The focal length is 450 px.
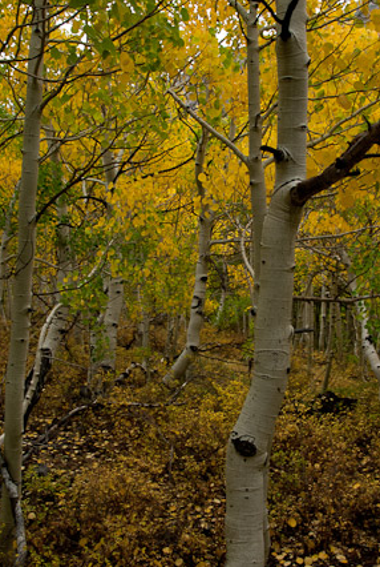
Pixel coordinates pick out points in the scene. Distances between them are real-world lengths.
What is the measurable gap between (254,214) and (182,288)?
5.71 meters

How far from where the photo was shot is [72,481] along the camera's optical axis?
4753 millimetres

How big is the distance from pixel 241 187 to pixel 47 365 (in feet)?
9.46

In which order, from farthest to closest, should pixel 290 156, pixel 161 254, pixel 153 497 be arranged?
pixel 161 254
pixel 153 497
pixel 290 156

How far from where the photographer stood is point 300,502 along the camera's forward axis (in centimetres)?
443

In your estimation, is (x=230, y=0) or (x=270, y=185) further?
(x=270, y=185)

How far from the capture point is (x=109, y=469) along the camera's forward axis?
471 centimetres

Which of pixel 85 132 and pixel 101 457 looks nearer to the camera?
pixel 85 132

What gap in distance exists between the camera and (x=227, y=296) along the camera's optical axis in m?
17.4

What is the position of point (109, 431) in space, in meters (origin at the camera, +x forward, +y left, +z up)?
(6.20, 1.10, -2.05)

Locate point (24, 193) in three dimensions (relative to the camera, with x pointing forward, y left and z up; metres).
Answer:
(2.75, 0.97, 0.53)

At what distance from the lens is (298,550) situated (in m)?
3.89

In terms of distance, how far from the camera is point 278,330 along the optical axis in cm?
223

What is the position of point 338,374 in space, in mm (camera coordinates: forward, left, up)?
(12505, -4198, -2583)

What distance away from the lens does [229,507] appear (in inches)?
90.4

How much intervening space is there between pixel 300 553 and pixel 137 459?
195 cm

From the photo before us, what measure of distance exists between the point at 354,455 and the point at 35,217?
187 inches

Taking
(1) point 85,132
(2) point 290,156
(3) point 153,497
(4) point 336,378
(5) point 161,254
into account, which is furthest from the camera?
(4) point 336,378

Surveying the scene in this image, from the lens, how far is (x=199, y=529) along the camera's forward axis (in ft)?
13.0

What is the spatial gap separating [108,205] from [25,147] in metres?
3.90

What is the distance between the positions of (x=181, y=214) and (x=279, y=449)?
17.0 feet

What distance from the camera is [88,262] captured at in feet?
20.4

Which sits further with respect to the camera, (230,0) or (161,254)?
(161,254)
